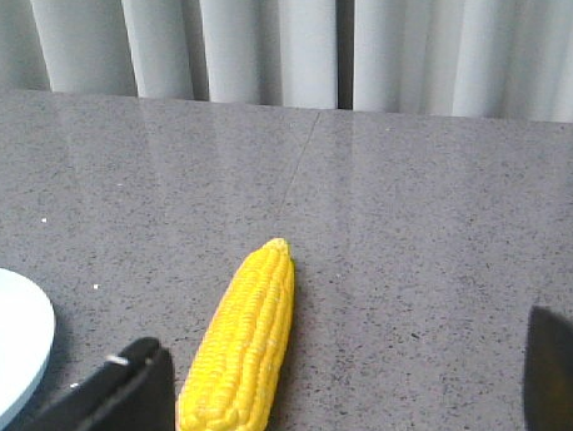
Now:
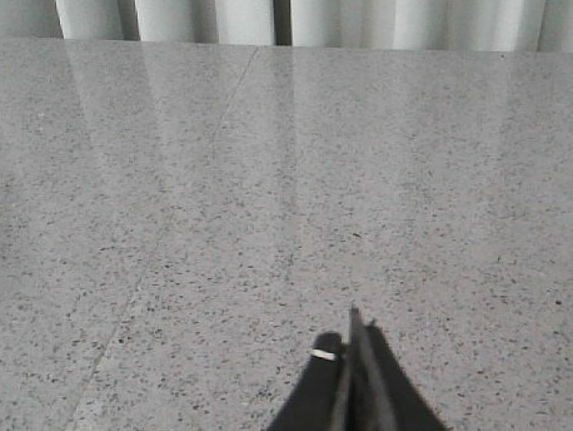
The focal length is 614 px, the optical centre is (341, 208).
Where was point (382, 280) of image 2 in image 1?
[439, 390]
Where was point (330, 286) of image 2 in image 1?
[389, 394]
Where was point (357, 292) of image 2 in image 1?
[415, 403]
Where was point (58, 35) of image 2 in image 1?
[134, 94]
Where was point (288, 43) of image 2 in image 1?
[349, 106]
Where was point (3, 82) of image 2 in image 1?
[84, 145]
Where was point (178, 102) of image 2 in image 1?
[245, 173]
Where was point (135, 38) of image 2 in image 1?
[206, 98]
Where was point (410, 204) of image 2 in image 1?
[468, 302]
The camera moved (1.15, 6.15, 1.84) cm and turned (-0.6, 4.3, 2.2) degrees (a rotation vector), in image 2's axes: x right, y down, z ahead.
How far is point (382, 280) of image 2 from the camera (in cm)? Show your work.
Match in image 1: (439, 390)
Lens distortion: small
With the camera's turn undone = (439, 390) rotated by (0.6, -4.3, -2.2) degrees = (399, 378)
Disparity in y = 378 − 280 = 98 px
Pixels from centre = 378 − 208 = 170 px
Depth = (focal length × move down − pixels from centre × move ahead) ÷ disparity = (614 × 6.15 − 170 × 1.84) ÷ 98 = (3776.1 − 312.8) ÷ 98 = 3463.3 ÷ 98 = 35.3 cm
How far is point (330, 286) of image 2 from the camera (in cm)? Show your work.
Match in image 1: (389, 394)
Lens distortion: small
With the camera's turn undone = (389, 394) rotated by (0.6, -4.3, -2.2) degrees = (350, 385)
Disparity in y = 385 − 286 = 99 px
Pixels from centre = 385 − 208 = 177 px
Depth = (focal length × move down − pixels from centre × move ahead) ÷ disparity = (614 × 6.15 − 177 × 1.84) ÷ 99 = (3776.1 − 325.68) ÷ 99 = 3450.42 ÷ 99 = 34.9 cm
